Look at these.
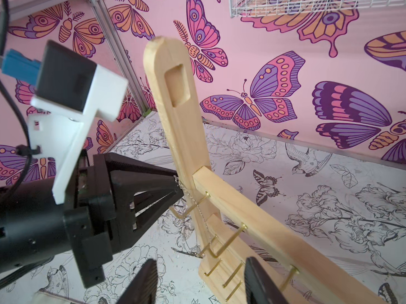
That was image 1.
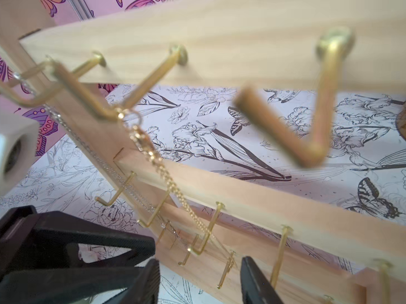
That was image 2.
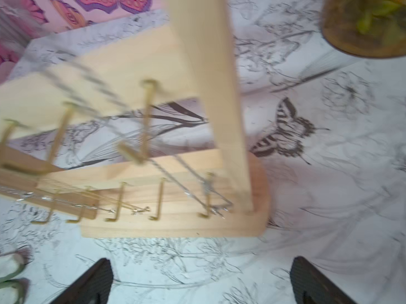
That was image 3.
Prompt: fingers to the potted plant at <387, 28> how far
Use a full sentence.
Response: The potted plant at <387, 28> is located 290mm from the end effector's fingertips.

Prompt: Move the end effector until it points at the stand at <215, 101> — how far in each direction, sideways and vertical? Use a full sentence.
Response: The alignment correction needed for the stand at <215, 101> in the gripper's own frame is 4mm to the right and 77mm up.

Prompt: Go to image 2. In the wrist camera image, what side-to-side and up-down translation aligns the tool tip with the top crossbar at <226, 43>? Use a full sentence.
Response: To aim the arm at the top crossbar at <226, 43>, jog it 8mm to the right and 93mm up.

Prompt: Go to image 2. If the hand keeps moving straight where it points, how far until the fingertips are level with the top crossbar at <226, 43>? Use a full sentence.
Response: The fingertips would draw level with the top crossbar at <226, 43> after a forward move of 8mm.

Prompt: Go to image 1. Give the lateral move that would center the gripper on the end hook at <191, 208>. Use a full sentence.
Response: The side-to-side move that centers the gripper on the end hook at <191, 208> is 10mm to the left.

